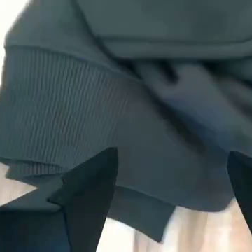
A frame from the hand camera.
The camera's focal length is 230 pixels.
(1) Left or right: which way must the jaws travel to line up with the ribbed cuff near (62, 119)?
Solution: left
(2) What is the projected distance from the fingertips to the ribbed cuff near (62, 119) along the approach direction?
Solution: about 28 mm
